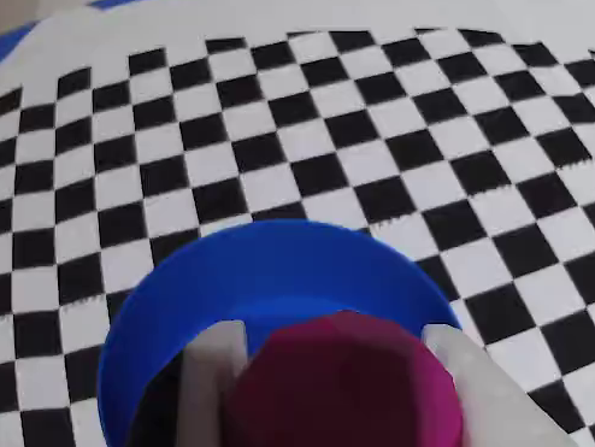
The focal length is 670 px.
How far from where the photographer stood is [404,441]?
0.08 meters

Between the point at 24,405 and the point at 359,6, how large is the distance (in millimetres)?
259

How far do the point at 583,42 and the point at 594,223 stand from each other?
0.12 m

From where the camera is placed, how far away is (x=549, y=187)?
0.825 feet

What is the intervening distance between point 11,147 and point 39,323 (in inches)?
4.23

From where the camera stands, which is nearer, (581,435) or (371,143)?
(581,435)

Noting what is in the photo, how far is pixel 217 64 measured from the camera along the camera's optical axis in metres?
0.32

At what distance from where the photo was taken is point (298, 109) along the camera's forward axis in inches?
11.49

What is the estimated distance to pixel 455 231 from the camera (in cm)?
24.4

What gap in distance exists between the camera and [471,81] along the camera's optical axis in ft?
0.96

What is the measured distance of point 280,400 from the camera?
0.283 ft

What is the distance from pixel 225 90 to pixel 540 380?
190 millimetres

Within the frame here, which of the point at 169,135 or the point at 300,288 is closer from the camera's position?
the point at 300,288

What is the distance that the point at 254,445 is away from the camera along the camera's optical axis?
3.35 inches

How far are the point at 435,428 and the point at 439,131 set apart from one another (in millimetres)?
208

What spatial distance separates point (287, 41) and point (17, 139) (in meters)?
0.15

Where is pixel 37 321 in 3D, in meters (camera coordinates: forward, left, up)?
(0.233, 0.102, -0.037)

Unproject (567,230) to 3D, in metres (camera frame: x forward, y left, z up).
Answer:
(0.238, -0.103, -0.003)

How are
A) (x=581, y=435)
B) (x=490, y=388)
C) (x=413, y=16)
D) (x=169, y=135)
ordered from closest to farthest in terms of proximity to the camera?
(x=490, y=388) < (x=581, y=435) < (x=169, y=135) < (x=413, y=16)

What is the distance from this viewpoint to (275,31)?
0.33 metres

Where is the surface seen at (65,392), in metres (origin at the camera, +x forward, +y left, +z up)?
(0.215, 0.084, -0.059)

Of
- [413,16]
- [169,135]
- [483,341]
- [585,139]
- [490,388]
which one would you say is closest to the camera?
[490,388]

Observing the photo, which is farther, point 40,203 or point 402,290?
point 40,203
